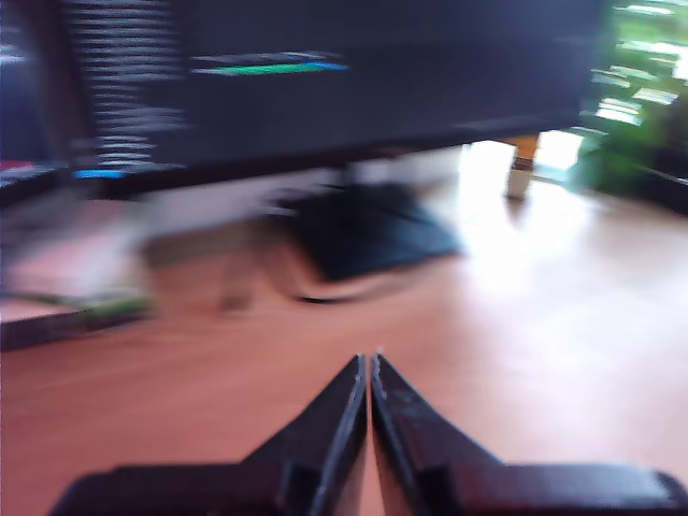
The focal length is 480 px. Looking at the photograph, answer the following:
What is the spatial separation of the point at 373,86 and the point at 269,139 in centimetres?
10.5

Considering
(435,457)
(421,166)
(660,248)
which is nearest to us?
(435,457)

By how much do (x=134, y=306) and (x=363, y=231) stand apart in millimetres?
252

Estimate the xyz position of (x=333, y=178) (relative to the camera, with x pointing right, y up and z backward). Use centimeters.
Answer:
(-2.2, 10.7, -61.3)

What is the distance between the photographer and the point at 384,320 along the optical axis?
443 mm

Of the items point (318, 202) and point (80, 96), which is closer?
point (80, 96)

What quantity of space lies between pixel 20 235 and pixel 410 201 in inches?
16.53

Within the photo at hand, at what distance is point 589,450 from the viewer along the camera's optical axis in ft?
1.118

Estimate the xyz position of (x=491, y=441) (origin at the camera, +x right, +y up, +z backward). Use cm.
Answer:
(9.8, -12.4, -34.3)

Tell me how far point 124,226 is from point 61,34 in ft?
0.563

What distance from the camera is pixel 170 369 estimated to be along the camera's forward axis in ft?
1.254

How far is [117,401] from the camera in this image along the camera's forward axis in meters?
0.354

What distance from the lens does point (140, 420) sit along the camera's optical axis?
34.2 cm

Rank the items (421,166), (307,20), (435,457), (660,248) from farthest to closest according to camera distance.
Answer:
1. (421,166)
2. (660,248)
3. (307,20)
4. (435,457)

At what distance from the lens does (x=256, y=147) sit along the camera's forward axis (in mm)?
420

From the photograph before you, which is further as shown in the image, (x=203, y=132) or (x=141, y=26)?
(x=203, y=132)

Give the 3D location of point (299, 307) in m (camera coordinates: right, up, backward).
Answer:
(-0.048, -0.041, -0.451)

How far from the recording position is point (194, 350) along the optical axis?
0.399m

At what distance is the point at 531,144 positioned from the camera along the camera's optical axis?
61.2 centimetres

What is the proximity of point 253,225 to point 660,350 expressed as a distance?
1.412ft

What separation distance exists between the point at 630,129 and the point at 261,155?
1.569 ft

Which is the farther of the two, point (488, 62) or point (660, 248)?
point (660, 248)

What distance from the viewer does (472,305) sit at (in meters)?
0.467
